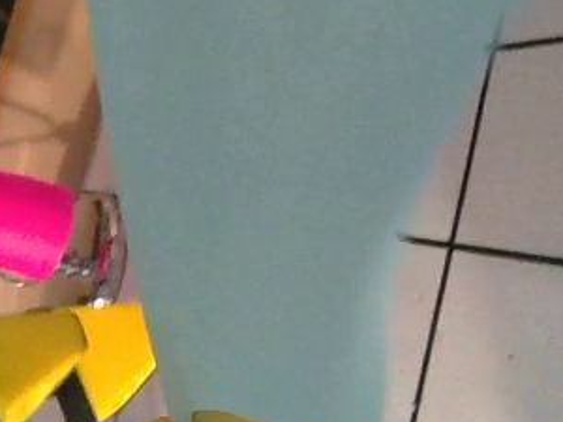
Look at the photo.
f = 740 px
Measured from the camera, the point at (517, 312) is 13.3 in away.
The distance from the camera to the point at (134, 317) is 13.3 in.
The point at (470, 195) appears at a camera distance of 14.6 in.
